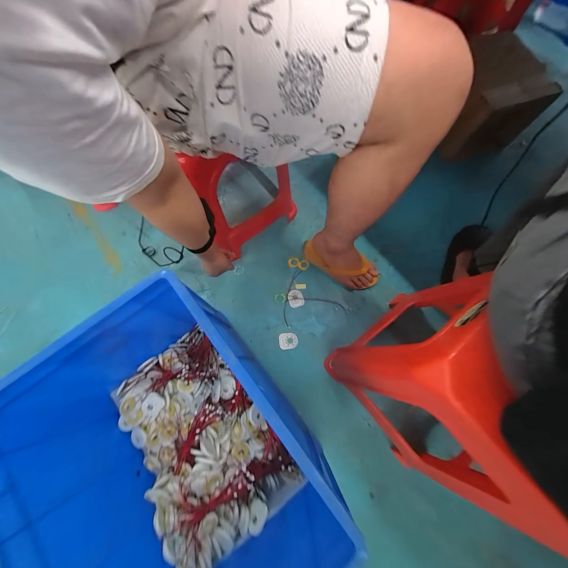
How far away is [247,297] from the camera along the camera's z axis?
819 mm

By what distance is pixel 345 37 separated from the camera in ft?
0.930

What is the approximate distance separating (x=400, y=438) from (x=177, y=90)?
0.774 metres

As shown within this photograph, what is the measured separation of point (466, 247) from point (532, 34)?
186.2 centimetres

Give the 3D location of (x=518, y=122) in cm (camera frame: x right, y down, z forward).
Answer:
(86.1, -59.2, 90.2)

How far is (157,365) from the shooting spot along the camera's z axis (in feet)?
2.247

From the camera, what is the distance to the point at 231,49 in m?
0.299

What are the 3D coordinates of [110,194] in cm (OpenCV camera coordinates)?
(-19.0, -9.8, 27.0)

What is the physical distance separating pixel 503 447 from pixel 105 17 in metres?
0.518

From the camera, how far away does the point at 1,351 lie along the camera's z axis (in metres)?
0.751

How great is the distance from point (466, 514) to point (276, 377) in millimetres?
581

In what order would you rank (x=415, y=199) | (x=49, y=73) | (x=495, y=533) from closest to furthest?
1. (x=49, y=73)
2. (x=495, y=533)
3. (x=415, y=199)

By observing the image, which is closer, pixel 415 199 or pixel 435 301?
pixel 435 301

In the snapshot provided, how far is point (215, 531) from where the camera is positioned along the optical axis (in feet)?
1.840

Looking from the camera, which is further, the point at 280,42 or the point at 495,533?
the point at 495,533

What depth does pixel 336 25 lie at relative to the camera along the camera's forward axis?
0.925 feet

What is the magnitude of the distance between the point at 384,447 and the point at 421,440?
102mm

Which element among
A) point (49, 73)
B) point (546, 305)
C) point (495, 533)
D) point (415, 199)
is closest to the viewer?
point (49, 73)

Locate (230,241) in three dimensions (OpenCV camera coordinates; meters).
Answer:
(-0.163, -0.131, 0.752)

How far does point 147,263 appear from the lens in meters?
0.857

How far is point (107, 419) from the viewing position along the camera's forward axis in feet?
2.168

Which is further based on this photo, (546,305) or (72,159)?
(546,305)

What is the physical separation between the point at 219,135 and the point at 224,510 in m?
0.791
